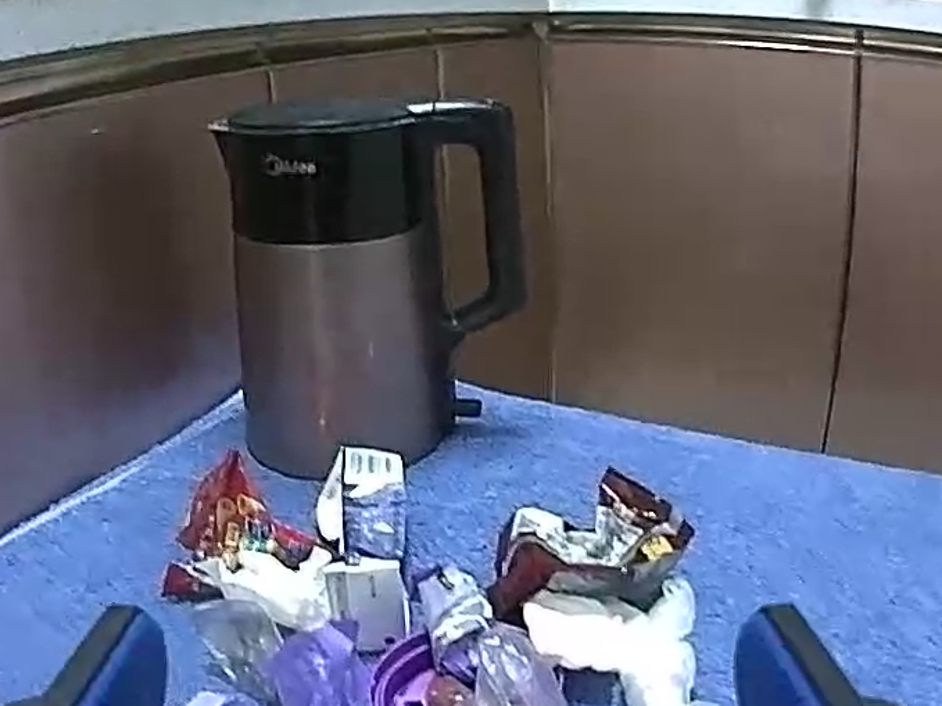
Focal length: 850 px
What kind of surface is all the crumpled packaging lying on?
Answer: On a blue, cloth-like surface
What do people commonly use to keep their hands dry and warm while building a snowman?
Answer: Waterproof gloves or mittens
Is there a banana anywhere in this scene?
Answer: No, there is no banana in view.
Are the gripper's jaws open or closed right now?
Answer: The gripper is open, with its two jaws spread wide apart.
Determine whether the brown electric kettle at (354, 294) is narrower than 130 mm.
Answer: no
